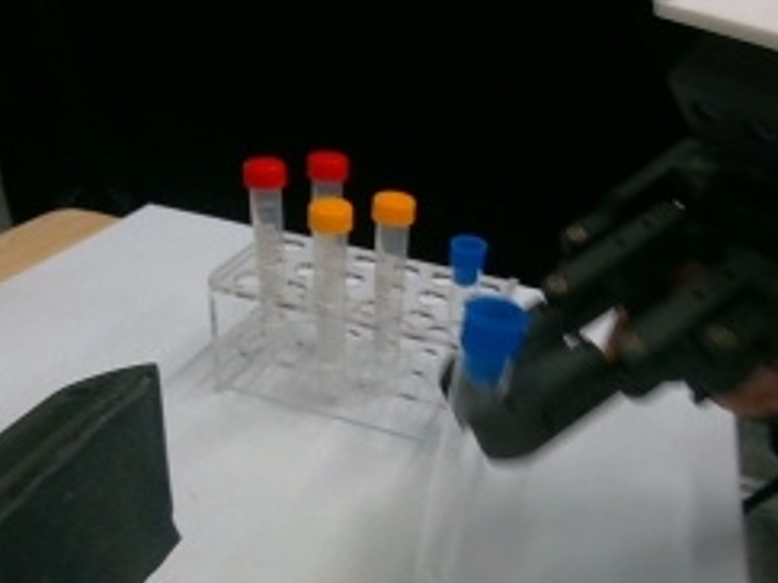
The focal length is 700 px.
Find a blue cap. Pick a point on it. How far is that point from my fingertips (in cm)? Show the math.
Where the fingertips would meet: at (480, 412), depth ≈ 11.2 cm
Blue cap: at (494, 315), depth ≈ 18.1 cm
Forward = object depth − fingertip depth = 18.1 − 11.2 = 6.9 cm
Right of the fingertips ≈ 1.0 cm
Down from the fingertips ≈ -2.1 cm
Distance = √(forward² + right² + down²) = √(6.9² + 1.0² + (-2.1)²) = 7.3 cm
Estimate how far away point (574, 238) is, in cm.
22.4
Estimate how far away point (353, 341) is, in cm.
41.2
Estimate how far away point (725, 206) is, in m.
0.204
